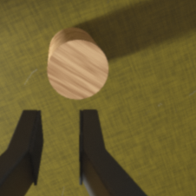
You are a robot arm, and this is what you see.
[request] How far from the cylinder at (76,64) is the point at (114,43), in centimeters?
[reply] Approximately 7.1 cm.
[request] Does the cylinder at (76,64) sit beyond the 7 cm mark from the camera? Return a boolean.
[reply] True
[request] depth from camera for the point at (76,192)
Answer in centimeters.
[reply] Around 27.7 cm.
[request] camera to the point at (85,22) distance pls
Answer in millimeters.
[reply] Roughly 220 mm from the viewpoint.
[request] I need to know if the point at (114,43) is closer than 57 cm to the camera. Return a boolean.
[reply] True
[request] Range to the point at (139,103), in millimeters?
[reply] Somewhere near 253 mm.
